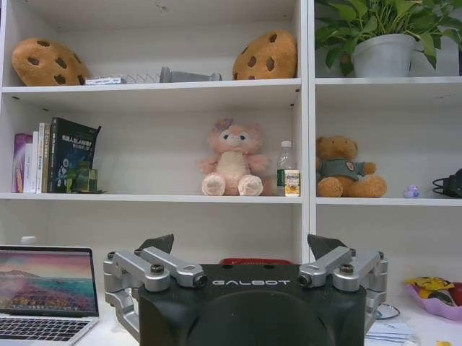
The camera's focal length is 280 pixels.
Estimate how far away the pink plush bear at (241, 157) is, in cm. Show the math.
Real span ~ 18.7 cm
Edge pixels: (211, 157), (266, 157)
Span in pixels = 266 - 211 = 55 px
Depth = focal length * real span / span in pixels = 280 * 18.7 / 55 = 95.2 cm
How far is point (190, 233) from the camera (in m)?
1.066
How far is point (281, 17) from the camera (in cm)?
104.7
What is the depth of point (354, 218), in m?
1.010
